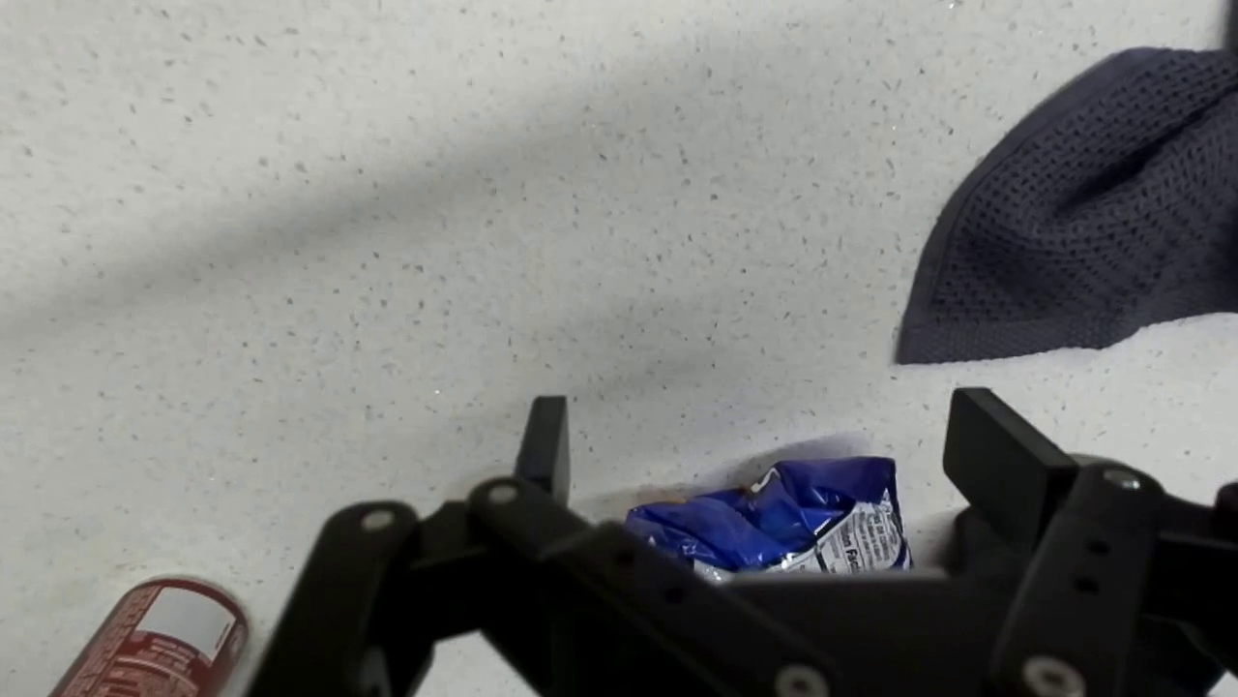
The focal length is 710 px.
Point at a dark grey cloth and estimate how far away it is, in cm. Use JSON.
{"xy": [1083, 214], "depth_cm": 25.9}
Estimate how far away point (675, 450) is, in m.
0.302
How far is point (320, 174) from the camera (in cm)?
24.0
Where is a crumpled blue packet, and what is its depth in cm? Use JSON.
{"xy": [774, 514], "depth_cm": 28.4}
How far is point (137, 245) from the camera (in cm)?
24.5
